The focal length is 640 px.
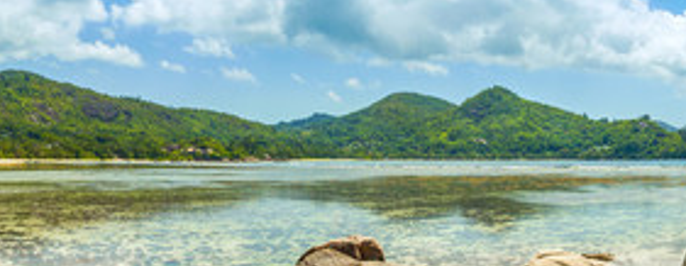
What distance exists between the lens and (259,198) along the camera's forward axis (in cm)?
4393

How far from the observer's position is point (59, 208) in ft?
117

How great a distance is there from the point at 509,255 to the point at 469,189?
117 feet

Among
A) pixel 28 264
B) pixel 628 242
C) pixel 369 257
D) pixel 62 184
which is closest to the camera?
pixel 369 257

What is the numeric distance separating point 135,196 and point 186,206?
963 centimetres

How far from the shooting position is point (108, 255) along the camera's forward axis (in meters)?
20.0

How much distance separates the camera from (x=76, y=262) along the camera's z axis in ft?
61.4

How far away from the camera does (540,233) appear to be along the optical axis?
2547 cm

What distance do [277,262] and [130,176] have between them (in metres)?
67.9

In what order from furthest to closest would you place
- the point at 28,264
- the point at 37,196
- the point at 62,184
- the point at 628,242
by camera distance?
1. the point at 62,184
2. the point at 37,196
3. the point at 628,242
4. the point at 28,264

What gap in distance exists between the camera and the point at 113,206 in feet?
123

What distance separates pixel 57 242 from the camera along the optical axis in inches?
889

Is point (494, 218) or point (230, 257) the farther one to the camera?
point (494, 218)

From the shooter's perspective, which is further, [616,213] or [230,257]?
[616,213]

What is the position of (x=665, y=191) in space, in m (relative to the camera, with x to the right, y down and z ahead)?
(27.06, 4.93, 50.91)

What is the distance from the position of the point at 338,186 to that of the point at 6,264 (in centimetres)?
4349

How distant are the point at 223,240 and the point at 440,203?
19.2 m

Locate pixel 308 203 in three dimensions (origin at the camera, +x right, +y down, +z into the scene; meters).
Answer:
(-2.01, 4.50, 40.19)

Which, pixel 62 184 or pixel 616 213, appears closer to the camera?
pixel 616 213

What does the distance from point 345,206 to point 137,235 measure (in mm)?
16052

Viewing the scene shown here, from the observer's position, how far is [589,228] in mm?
27140

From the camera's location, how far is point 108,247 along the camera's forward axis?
70.3 feet

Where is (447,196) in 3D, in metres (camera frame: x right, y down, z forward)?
(7.81, 4.69, 45.93)
